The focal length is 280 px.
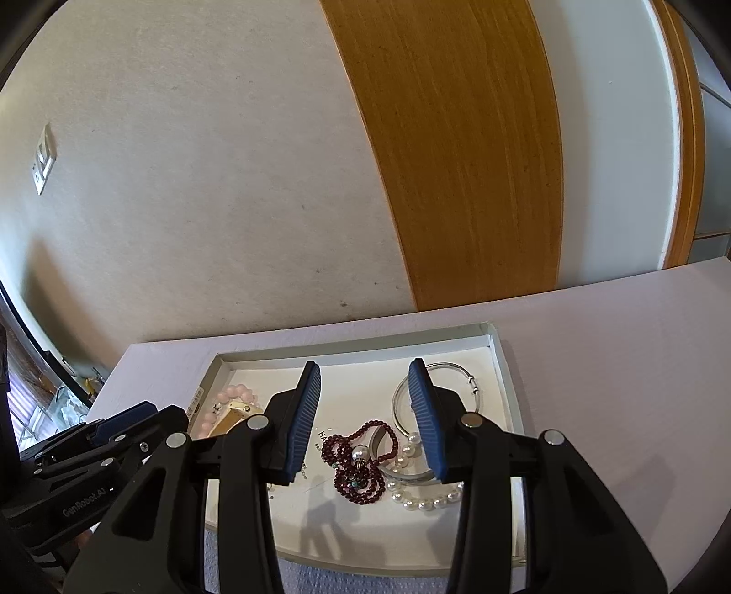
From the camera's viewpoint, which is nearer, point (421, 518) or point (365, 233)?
point (421, 518)

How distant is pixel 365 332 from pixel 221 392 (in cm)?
17.9

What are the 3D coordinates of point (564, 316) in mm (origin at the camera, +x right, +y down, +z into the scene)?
(199, 18, 230)

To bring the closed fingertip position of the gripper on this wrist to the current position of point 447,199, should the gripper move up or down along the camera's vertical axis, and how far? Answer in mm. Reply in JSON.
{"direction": "up", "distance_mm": 120}

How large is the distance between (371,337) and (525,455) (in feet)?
0.64

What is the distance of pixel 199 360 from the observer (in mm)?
346

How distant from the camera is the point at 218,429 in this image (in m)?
0.20

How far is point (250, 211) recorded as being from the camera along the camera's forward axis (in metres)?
0.27

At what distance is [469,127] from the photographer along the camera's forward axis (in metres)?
0.18

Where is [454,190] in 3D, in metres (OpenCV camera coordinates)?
(0.075, -0.090, 0.216)

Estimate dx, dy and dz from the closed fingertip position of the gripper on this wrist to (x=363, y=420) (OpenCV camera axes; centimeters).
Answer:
(-0.2, 6.3, 8.7)

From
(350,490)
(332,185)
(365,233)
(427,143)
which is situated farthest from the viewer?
(365,233)

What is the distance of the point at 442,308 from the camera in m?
0.30

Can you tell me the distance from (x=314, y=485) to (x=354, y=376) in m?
0.11

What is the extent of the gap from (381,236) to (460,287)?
0.10m

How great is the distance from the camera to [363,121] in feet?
0.63

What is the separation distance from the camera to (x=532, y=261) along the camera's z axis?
245 mm

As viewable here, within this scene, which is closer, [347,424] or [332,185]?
[347,424]

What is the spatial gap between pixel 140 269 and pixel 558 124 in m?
0.56

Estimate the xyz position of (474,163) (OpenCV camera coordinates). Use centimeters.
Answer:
(8.9, -10.9, 19.8)

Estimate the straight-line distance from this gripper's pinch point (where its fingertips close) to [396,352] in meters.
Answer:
0.13

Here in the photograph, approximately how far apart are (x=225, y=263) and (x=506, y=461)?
0.34 metres

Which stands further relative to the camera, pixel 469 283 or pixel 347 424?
pixel 469 283

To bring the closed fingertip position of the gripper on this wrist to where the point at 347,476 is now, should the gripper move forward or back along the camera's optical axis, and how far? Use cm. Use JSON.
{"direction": "forward", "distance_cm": 4.7}

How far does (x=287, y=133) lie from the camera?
0.700 ft

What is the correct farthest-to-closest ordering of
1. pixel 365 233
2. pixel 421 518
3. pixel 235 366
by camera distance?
pixel 235 366, pixel 365 233, pixel 421 518

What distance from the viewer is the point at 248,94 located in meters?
0.19
